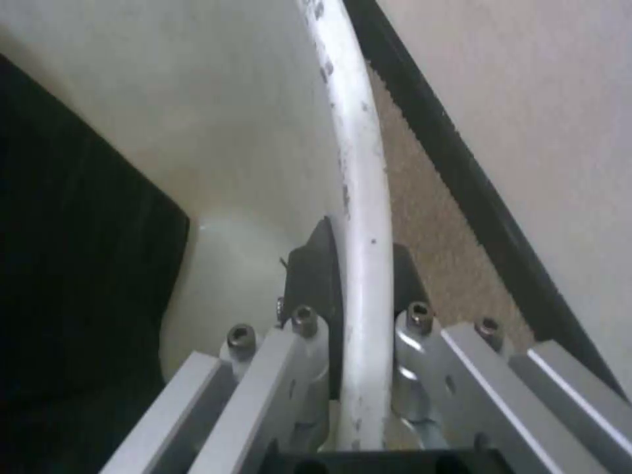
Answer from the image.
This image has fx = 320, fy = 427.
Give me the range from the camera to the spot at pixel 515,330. I'd estimate 34.3 cm.
